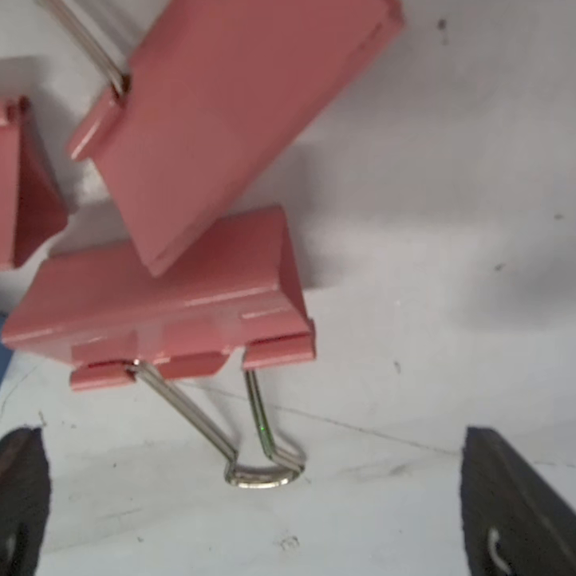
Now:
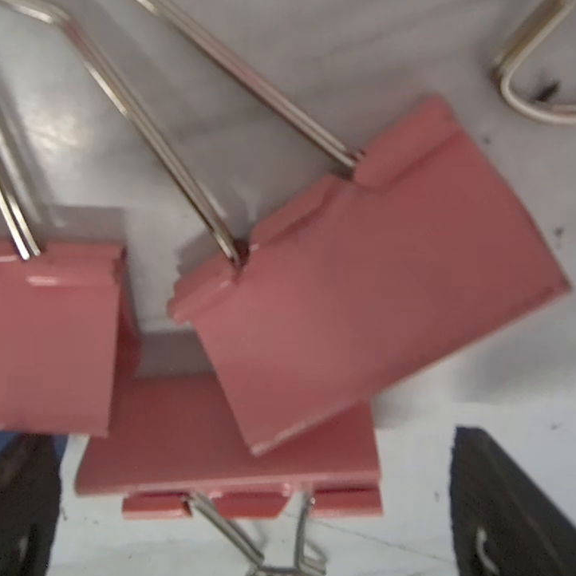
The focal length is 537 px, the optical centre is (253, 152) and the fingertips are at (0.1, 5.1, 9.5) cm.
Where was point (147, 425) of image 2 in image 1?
[67, 276]
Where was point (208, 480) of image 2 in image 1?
[126, 312]
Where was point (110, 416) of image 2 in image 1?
[14, 249]
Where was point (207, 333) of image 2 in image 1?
[105, 169]
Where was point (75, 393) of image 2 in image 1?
out of view
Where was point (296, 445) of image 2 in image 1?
[195, 261]
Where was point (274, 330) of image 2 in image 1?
[160, 147]
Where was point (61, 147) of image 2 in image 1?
out of view
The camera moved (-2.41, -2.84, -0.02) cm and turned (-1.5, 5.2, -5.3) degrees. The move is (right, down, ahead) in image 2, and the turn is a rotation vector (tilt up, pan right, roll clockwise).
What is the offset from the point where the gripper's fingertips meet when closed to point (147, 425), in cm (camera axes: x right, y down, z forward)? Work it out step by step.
Same point in image 1: (67, 276)
Lens distortion: small
Without the rotation = (67, 276) rotated by (1.5, -5.2, 5.3) degrees = (1, 245)
Disparity in y = 245 - 425 = -180 px
Pixels from centre = 245 - 152 = 93 px
Depth = (focal length · move down - pixels from centre · move ahead) / disparity = (537 · (-2.84) - 93 · (-0.02)) / (-180) = (-1525.08 - (-1.86)) / (-180) = -1523.22 / (-180) = 8.5 cm
Right of the camera ≈ -1.7 cm
Down from the camera ≈ 4.0 cm
From the fingertips = (right, down, depth) - fingertips = (-1.7, 4.0, 8.5) - (0.1, 5.1, 9.5) = (-1.8, -1.1, -1.0) cm
Between the fingers? maybe
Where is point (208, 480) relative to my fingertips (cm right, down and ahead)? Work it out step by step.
Same point in image 1: (126, 312)
Lens distortion: small
Without the rotation = (126, 312) rotated by (1.5, -5.2, 5.3) degrees = (60, 286)
Disparity in y = 286 - 480 = -194 px
Pixels from centre = 286 - 152 = 134 px
Depth = (focal length · move down - pixels from centre · move ahead) / disparity = (537 · (-2.84) - 134 · (-0.02)) / (-194) = (-1525.08 - (-2.68)) / (-194) = -1522.4 / (-194) = 7.8 cm
Right of the camera ≈ -0.7 cm
Down from the camera ≈ 4.4 cm
From the fingertips = (right, down, depth) - fingertips = (-0.7, 4.4, 7.8) - (0.1, 5.1, 9.5) = (-0.8, -0.7, -1.7) cm
Between the fingers? maybe
